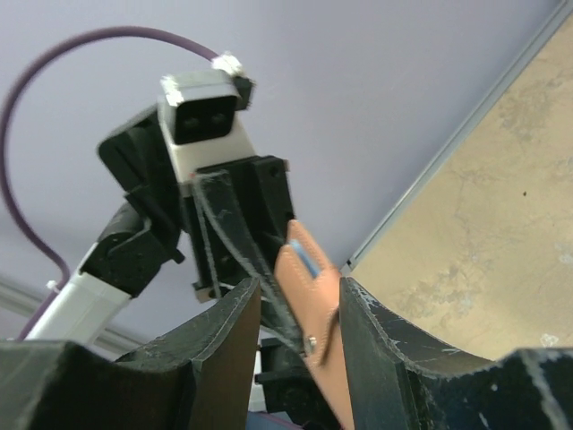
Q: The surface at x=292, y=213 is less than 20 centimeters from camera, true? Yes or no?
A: no
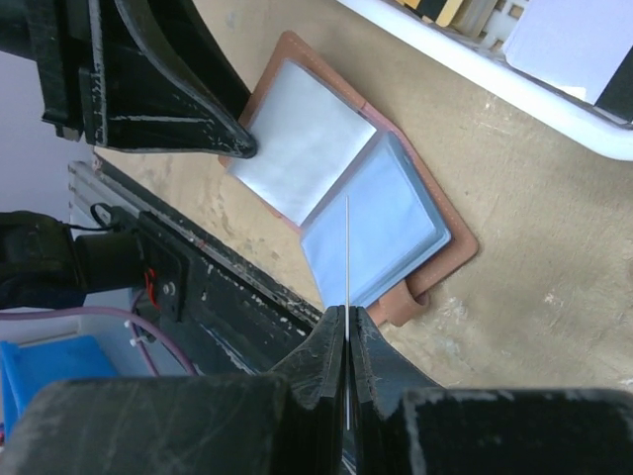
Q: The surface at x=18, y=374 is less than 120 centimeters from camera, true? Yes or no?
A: yes
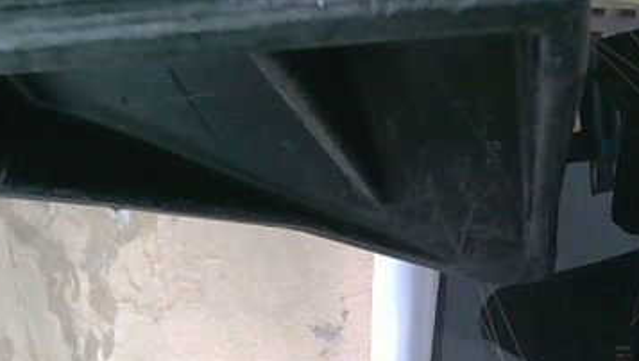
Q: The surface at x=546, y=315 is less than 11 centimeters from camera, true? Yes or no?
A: no
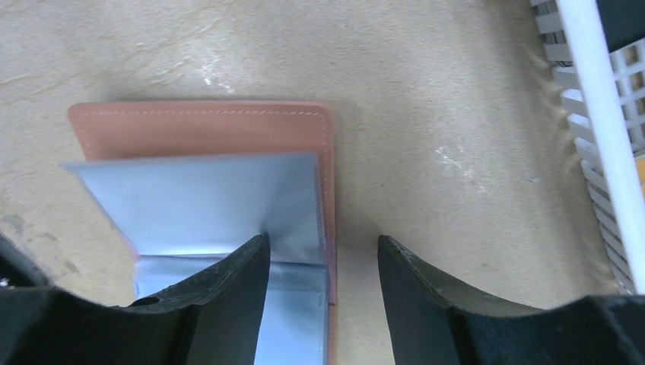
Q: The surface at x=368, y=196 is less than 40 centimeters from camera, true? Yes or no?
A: yes
